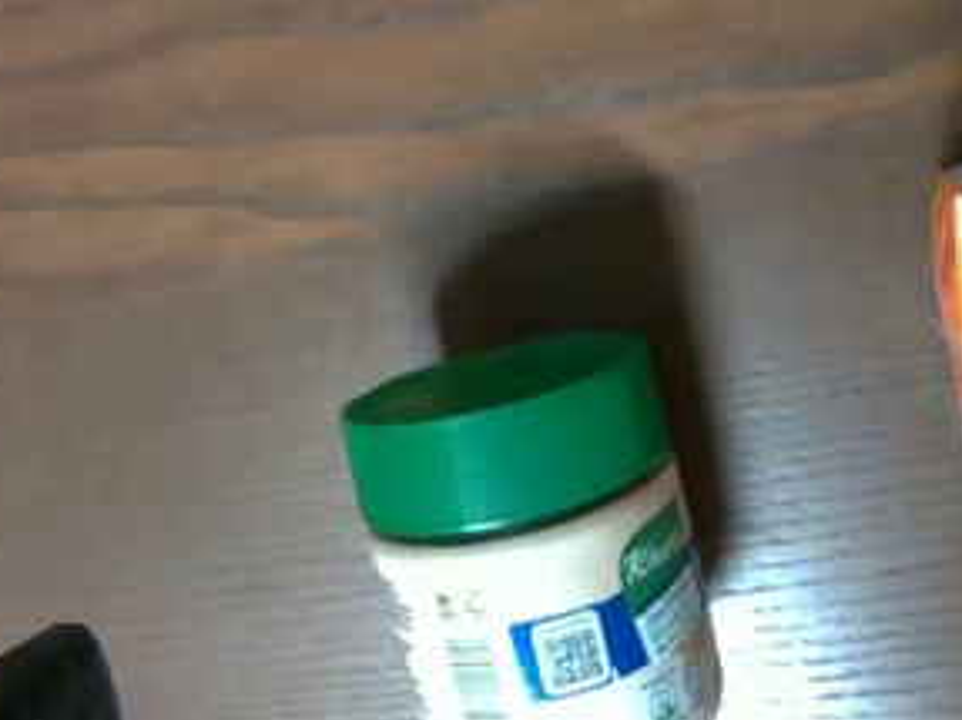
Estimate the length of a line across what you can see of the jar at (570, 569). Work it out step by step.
Actual span ~ 6.1 cm
Endpoints: (393, 612), (692, 540)
Apparent span = sqrt((692 - 393)**2 + (612 - 540)**2) = 308 px
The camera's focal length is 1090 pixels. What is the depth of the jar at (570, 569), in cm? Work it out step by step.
Distance from the camera = focal length * actual span / apparent span = 1090 * 6.1 / 308 = 21.6 cm
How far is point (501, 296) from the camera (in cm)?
26.1
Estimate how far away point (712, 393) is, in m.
0.258
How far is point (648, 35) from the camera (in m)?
0.244
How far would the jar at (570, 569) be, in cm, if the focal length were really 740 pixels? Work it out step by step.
Distance from the camera = focal length * actual span / apparent span = 740 * 6.1 / 308 = 14.7 cm
